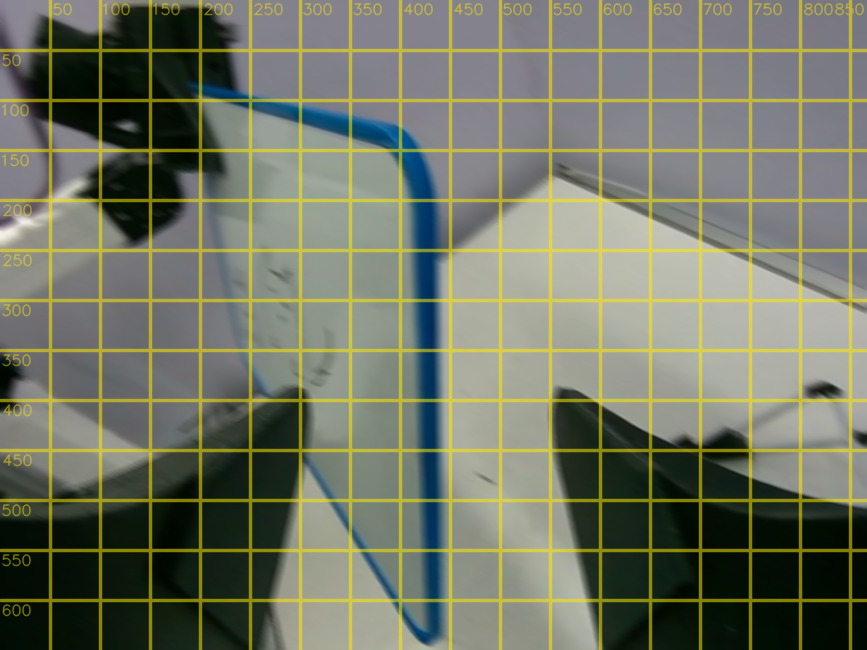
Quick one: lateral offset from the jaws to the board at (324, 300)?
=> 1.6 inches to the left.
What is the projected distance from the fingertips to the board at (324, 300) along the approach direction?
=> Approx. 2.6 inches.
